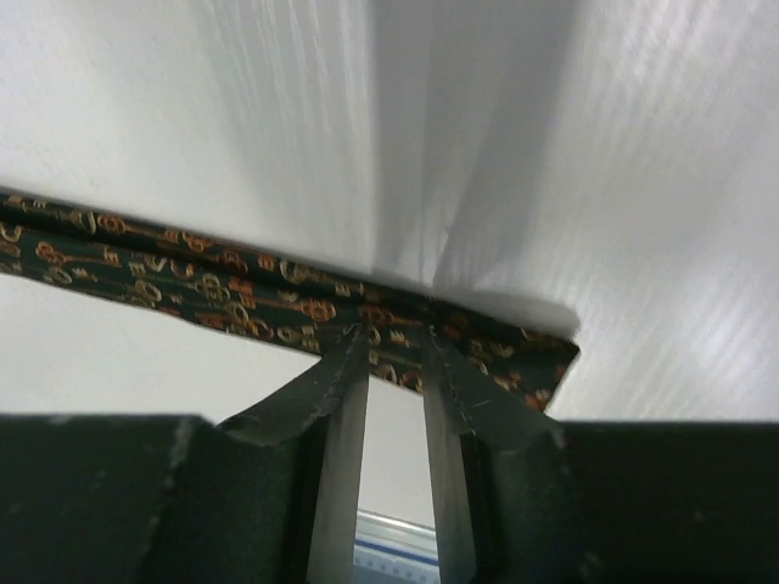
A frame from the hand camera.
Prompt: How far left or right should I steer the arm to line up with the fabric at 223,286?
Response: Left: 2.4 inches

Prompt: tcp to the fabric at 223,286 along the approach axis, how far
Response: 1.1 inches

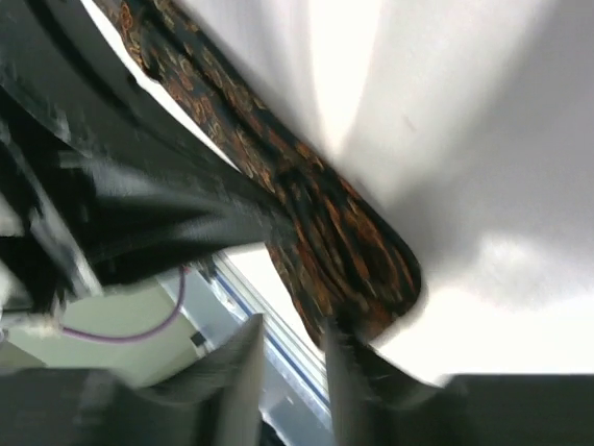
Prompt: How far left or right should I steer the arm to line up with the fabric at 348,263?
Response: Right: 0.9 inches

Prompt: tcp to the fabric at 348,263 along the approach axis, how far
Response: 0.8 inches

